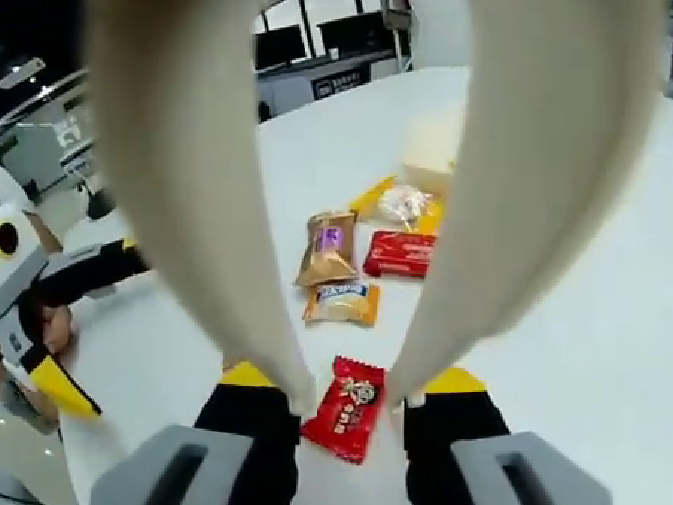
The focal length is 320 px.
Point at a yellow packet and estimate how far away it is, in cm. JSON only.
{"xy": [334, 301], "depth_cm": 17.3}
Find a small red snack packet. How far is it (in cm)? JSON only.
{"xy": [340, 428], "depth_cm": 10.9}
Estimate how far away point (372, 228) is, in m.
0.238
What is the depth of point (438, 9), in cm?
198.9
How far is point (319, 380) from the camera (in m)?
0.138
